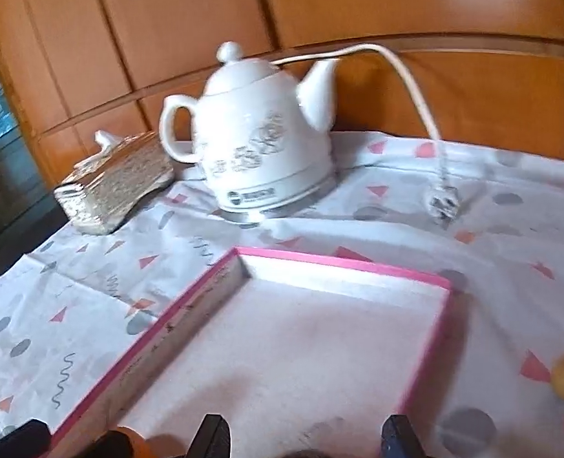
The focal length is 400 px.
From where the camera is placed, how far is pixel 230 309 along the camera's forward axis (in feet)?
1.03

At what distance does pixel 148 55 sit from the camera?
67.8 cm

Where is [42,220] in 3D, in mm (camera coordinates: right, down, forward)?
(-555, -48, 813)

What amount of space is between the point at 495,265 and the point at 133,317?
1.034 ft

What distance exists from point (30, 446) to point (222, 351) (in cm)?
15.4

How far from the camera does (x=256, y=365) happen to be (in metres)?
0.25

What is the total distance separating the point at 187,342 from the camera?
0.29 meters

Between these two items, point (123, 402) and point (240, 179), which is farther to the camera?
point (240, 179)

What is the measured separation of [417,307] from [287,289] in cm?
10.7

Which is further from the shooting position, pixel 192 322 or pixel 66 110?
pixel 66 110

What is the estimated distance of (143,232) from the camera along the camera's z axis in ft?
1.71

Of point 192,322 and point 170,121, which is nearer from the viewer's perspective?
point 192,322

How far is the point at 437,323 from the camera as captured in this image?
21.2 centimetres

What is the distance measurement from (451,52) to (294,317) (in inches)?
13.33

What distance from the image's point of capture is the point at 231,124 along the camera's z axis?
400mm

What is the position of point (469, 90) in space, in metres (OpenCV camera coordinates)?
(0.204, -0.167, 0.398)

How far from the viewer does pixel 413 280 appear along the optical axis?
0.25 m
